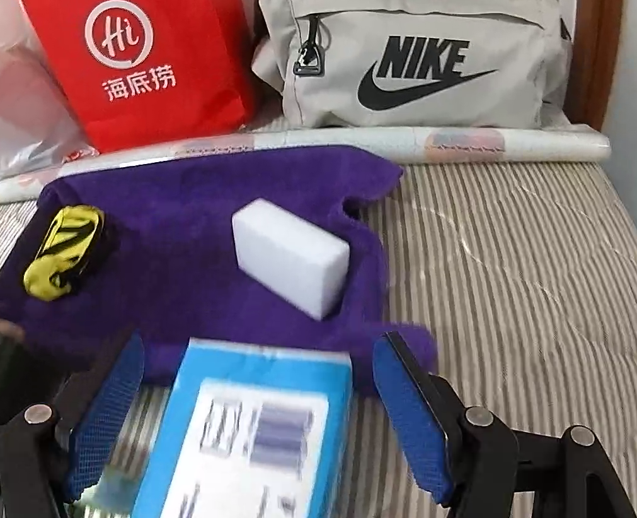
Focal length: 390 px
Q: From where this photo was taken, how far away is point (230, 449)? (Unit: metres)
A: Approximately 0.159 metres
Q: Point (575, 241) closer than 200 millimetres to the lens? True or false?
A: False
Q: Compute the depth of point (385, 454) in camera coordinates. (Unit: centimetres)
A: Approximately 20.8 centimetres
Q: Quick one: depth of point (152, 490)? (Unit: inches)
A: Approximately 5.8 inches
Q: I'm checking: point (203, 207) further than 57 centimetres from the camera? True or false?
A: False
